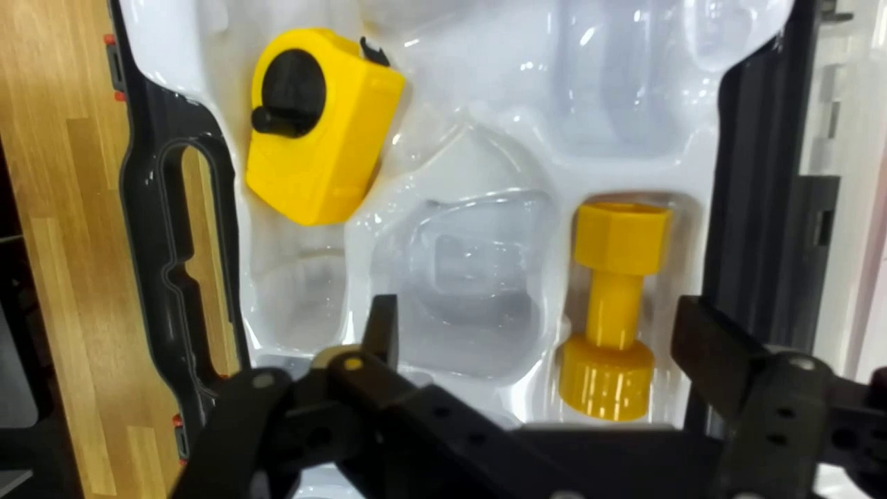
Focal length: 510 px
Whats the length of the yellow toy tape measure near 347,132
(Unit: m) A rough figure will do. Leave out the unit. 0.06
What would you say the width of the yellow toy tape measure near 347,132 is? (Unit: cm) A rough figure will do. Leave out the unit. 4
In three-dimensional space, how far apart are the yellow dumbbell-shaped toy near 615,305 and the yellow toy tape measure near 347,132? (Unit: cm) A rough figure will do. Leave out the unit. 10
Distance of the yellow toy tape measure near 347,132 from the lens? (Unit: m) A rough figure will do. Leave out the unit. 0.16
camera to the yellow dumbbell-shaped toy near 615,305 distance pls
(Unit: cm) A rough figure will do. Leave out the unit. 15
